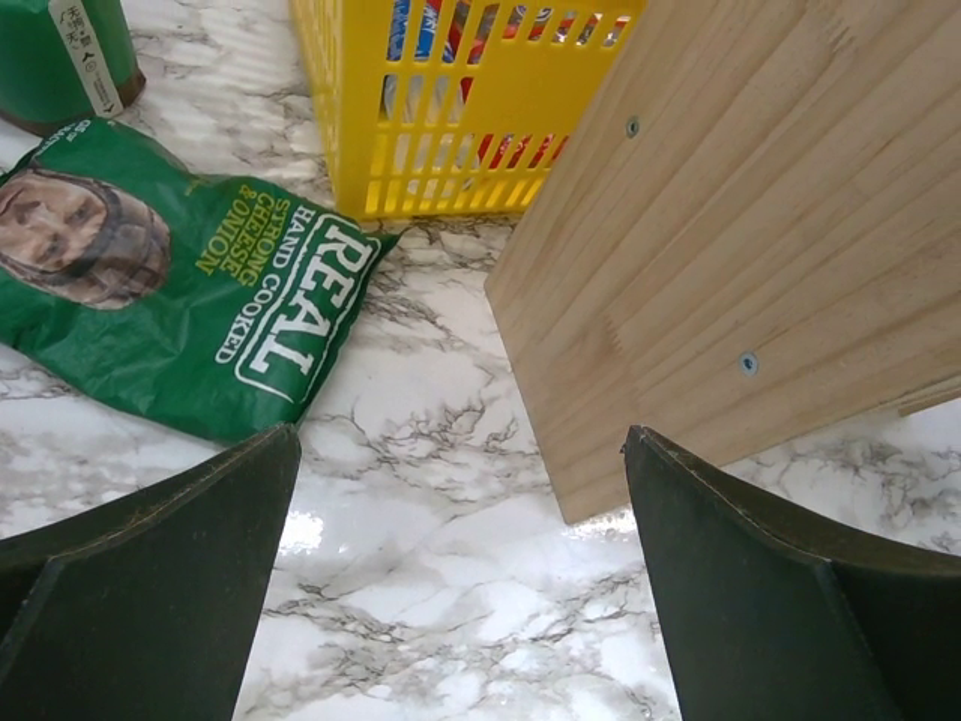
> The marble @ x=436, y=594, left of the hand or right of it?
Left.
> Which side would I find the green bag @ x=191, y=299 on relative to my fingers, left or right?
Left.
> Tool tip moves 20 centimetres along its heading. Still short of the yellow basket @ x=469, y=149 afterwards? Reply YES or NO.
YES.
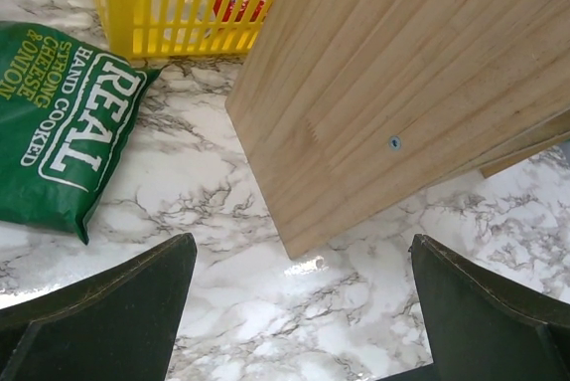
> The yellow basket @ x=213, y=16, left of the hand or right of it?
Left.
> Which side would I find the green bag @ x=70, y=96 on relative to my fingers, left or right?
Left.
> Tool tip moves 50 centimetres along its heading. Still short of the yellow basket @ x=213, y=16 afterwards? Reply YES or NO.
NO.
